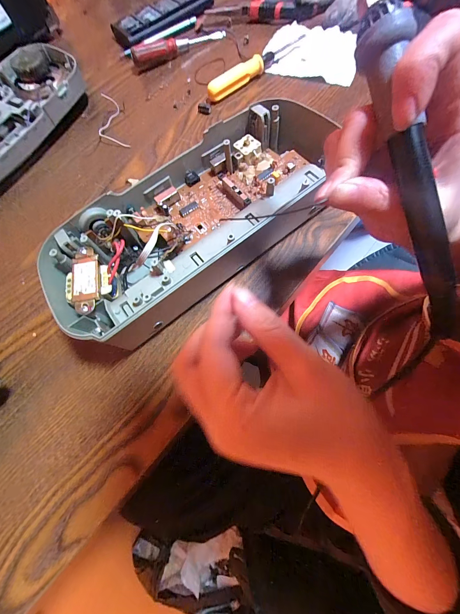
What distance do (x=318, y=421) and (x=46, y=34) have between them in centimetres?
64.5

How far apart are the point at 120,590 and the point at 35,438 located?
55.6cm

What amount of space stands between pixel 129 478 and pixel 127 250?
0.636ft

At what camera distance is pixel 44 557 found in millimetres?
179

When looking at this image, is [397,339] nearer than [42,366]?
No

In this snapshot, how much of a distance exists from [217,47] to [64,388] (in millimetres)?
498

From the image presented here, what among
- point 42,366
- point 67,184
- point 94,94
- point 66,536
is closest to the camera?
point 66,536

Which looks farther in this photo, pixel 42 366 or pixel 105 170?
pixel 105 170

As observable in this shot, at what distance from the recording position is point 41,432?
0.688ft

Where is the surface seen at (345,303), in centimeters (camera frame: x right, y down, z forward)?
(18.4, -0.6, 40.3)

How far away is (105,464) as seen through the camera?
19.8 centimetres

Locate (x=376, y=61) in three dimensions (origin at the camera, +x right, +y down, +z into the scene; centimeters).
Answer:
(6.6, -11.1, 11.4)

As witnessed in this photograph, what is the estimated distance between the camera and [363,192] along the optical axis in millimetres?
128

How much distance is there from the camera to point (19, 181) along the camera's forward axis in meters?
0.31

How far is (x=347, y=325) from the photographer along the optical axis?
38.9 centimetres

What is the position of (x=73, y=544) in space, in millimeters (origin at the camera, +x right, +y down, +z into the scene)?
(-112, 170, 181)

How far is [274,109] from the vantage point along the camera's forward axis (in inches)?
9.76

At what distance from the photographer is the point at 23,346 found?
0.24 metres

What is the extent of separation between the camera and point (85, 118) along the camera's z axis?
1.128 ft

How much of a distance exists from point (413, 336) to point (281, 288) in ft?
0.60

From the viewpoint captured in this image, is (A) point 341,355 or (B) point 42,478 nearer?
(B) point 42,478

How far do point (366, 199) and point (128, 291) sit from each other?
0.18m

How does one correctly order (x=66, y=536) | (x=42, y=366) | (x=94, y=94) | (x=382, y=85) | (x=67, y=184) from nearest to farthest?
(x=382, y=85)
(x=66, y=536)
(x=42, y=366)
(x=67, y=184)
(x=94, y=94)
